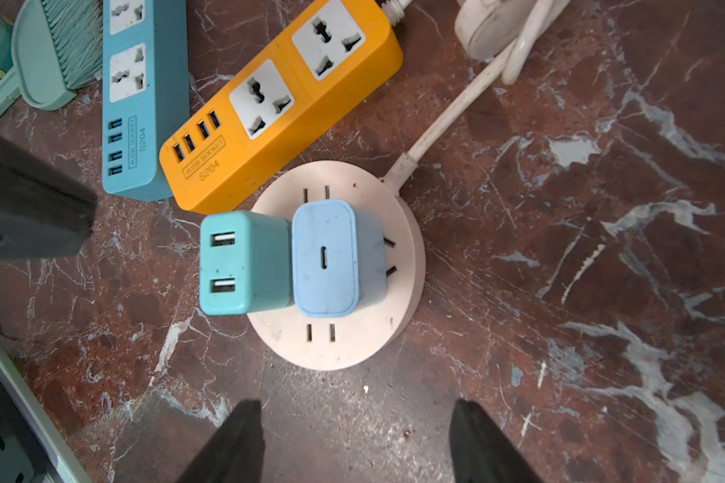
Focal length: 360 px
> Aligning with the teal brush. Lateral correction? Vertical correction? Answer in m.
0.268 to the left / 0.079 up
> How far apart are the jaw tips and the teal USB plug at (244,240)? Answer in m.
0.080
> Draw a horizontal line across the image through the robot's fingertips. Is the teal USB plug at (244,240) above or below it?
above
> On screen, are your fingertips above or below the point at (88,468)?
above
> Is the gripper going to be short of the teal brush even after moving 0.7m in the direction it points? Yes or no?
no
